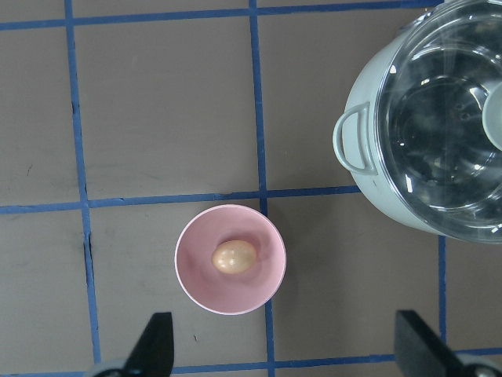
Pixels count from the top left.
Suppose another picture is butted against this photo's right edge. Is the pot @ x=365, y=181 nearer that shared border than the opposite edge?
yes
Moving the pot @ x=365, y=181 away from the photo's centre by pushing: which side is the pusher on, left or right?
left
